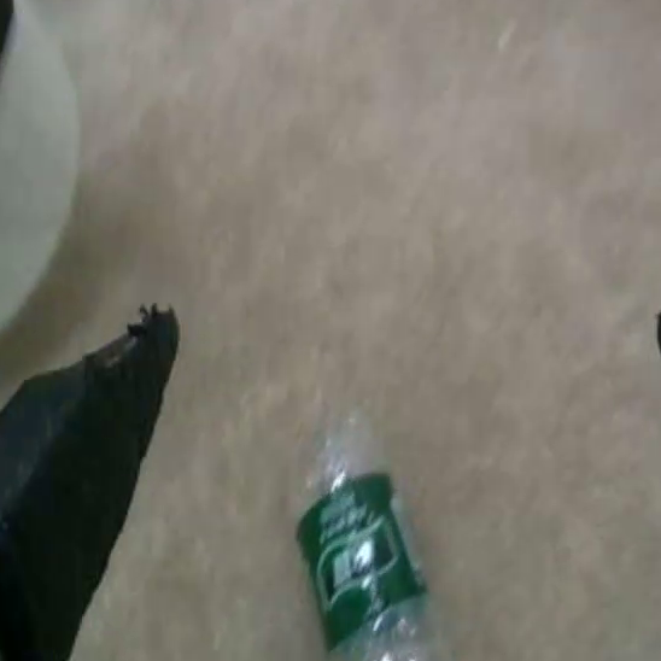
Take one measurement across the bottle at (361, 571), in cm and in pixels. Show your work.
True size ≈ 5.5 cm
Endpoints: (311, 584), (417, 557)
Size in pixels = √((417 − 311)² + (584 − 557)²) = 109 px
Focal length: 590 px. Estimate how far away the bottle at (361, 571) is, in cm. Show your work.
Distance from the camera = focal length × true size / size in pixels = 590 × 5.5 / 109 = 29.8 cm
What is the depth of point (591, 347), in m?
0.422
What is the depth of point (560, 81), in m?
0.562
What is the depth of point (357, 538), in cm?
29.3
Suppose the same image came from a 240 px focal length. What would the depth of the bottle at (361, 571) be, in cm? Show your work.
Distance from the camera = focal length × true size / size in pixels = 240 × 5.5 / 109 = 12.1 cm
